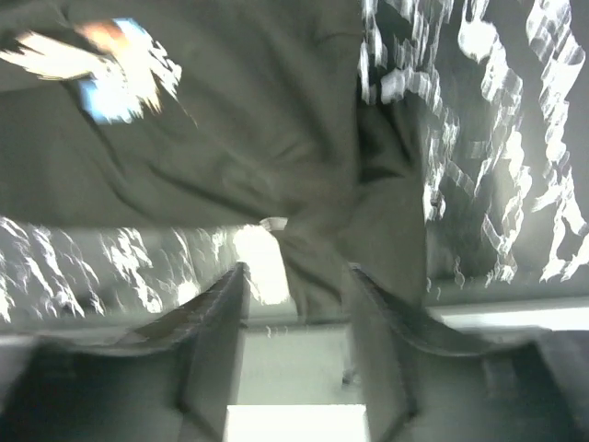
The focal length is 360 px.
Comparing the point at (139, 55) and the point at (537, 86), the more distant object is the point at (139, 55).
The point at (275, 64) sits 13.8 inches from the camera.
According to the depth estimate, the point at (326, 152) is 14.4 inches from the camera.
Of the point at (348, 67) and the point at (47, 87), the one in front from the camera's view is the point at (348, 67).
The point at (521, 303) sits 14.7 inches from the camera.
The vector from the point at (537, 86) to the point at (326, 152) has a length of 7.7 inches.
